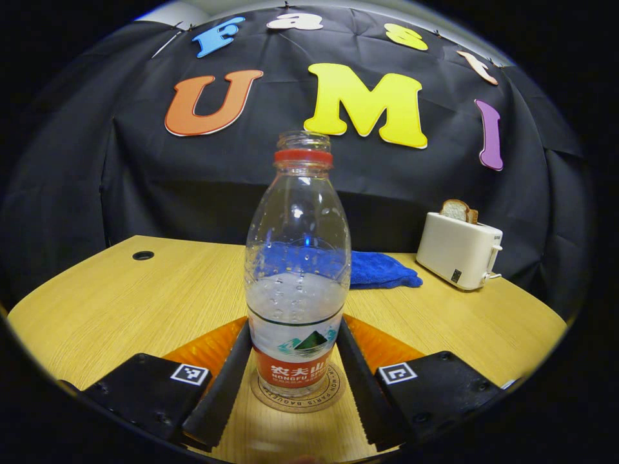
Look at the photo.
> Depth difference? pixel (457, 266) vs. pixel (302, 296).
248 millimetres
